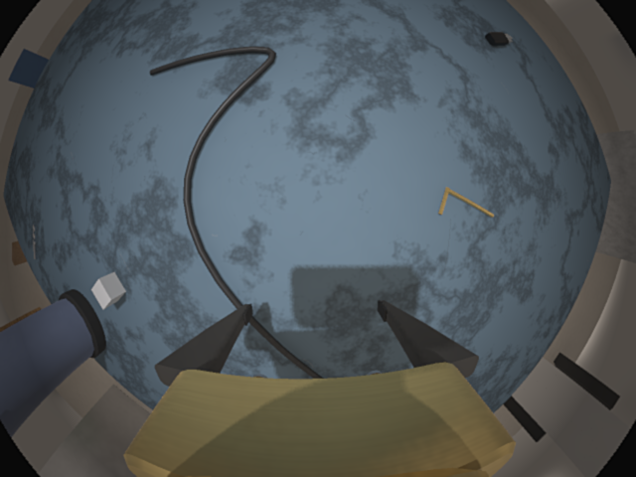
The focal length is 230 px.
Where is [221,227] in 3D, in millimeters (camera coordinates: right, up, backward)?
(-71, 8, -157)

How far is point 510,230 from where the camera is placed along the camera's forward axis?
0.169m

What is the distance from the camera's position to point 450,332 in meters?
0.182

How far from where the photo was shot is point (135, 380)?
0.180 meters

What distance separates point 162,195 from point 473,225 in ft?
0.857

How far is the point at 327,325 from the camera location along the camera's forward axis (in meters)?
0.173

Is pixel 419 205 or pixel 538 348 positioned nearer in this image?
pixel 419 205

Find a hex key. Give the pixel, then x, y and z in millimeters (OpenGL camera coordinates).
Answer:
(463, 199), at (119, 32, -158)

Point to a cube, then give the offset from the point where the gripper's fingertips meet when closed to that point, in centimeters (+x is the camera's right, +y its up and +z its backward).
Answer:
[108,290], offset (-18.9, -0.5, -0.9)

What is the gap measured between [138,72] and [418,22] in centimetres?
27.5

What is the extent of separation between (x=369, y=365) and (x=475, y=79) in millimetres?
291

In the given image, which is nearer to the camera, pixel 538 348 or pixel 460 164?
pixel 460 164

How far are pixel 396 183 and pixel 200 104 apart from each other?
0.164 m

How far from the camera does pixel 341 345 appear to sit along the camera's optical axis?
177 mm

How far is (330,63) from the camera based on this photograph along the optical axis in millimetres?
140

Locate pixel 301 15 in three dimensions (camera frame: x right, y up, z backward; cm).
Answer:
(-1.4, 19.5, -13.0)

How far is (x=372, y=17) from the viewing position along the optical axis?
0.132 m

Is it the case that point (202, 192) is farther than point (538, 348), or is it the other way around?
point (538, 348)

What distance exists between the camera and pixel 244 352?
17.5cm
